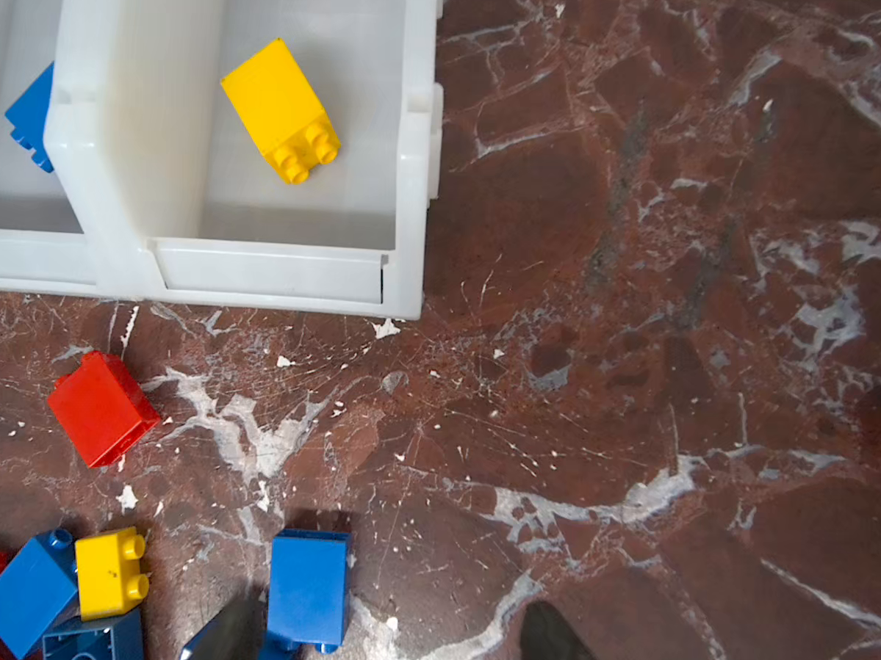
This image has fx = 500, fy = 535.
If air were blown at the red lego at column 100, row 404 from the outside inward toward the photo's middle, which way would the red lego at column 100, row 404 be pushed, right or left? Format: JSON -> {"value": "right"}
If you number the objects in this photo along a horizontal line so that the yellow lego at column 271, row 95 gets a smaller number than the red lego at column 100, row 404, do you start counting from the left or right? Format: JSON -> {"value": "right"}
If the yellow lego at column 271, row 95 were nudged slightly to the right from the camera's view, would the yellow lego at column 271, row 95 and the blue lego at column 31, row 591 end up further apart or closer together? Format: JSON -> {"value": "further apart"}
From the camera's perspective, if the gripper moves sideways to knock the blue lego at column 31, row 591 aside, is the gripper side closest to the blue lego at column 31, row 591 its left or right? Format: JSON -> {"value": "left"}
